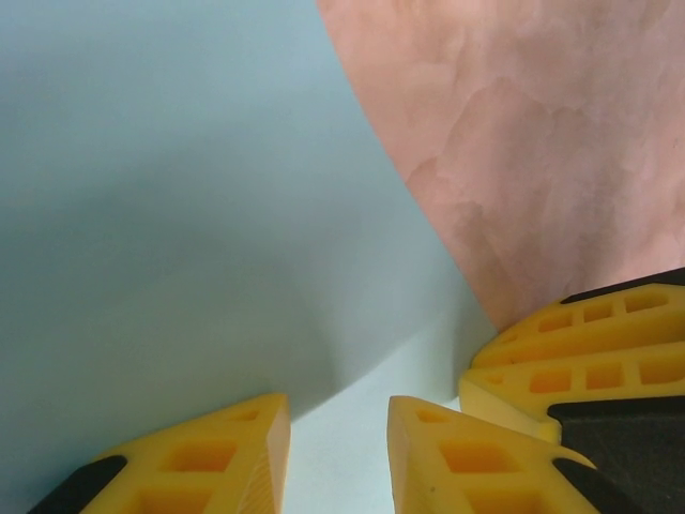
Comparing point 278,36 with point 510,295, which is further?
point 510,295

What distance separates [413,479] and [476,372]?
0.201 feet

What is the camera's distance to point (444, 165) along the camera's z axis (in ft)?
0.352

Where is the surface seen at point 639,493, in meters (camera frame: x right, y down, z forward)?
(0.058, 0.044, 0.080)

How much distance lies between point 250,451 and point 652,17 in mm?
192

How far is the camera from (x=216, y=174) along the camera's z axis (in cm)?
7.5

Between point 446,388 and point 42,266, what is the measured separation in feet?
0.361

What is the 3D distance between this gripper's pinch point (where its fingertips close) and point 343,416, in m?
0.014

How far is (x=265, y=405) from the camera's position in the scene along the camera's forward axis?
3.27 inches

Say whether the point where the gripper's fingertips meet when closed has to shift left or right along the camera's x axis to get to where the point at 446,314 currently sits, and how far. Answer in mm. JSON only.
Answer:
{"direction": "right", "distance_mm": 31}

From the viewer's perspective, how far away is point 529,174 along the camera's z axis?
0.421 ft

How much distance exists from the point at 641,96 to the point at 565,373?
0.122 meters

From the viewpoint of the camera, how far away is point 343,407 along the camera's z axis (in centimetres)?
10.6

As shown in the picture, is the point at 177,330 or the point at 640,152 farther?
the point at 640,152

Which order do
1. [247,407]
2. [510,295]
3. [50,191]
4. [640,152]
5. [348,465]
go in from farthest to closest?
[640,152] > [510,295] > [348,465] > [247,407] > [50,191]

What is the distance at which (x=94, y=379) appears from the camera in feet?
0.235

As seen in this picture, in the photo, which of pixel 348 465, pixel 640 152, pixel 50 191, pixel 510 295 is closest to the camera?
pixel 50 191

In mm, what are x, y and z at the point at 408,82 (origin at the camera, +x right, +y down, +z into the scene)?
(16, -40, 95)

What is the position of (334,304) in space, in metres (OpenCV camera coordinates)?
(0.000, 0.010, 0.097)

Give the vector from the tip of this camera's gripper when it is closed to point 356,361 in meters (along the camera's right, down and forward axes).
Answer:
(0.005, -0.009, 0.012)

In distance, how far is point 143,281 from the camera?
7.3 centimetres

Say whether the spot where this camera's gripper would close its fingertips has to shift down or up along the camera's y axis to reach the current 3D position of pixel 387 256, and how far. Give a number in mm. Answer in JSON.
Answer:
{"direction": "up", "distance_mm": 35}

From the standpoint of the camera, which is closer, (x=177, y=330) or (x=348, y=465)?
(x=177, y=330)

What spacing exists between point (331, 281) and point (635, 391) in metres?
0.066

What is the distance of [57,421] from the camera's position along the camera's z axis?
7.0 centimetres

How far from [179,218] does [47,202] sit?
0.063ft

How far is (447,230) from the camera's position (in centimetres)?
11.3
